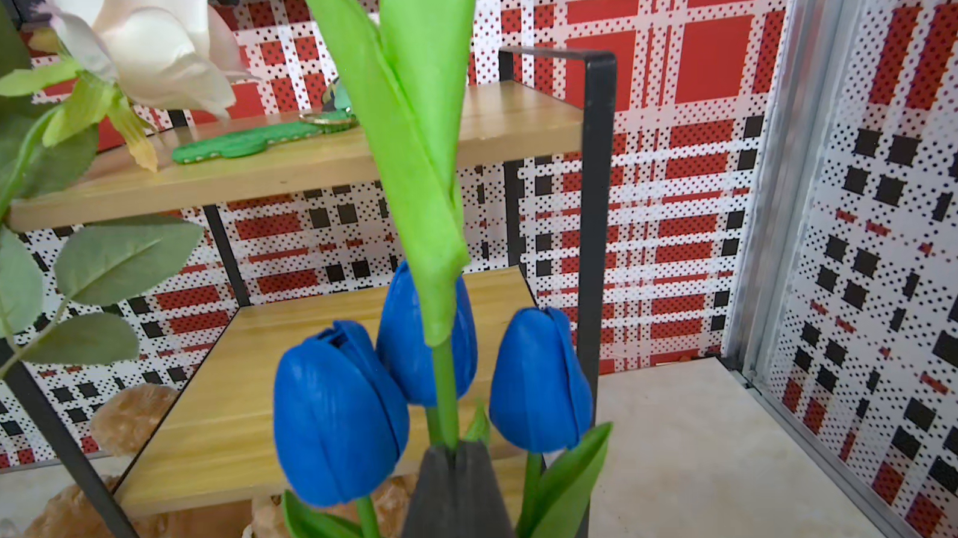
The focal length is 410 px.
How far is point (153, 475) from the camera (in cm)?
25.4
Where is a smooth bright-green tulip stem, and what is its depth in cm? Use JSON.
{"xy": [369, 525], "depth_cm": 11.3}
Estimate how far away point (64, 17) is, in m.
0.146
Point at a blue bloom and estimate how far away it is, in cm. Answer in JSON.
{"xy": [341, 407], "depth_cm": 10.0}
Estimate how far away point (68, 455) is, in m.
0.217
